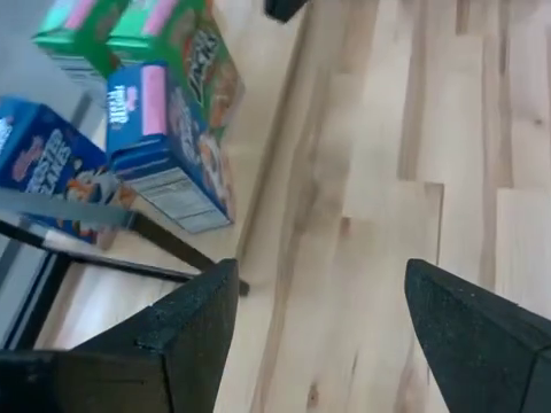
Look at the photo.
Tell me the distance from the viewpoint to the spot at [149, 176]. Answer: Approximately 9.2 inches.
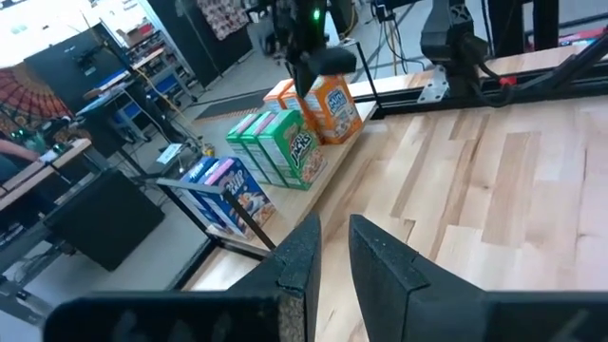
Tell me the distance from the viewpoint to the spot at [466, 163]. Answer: Approximately 19.0 inches.
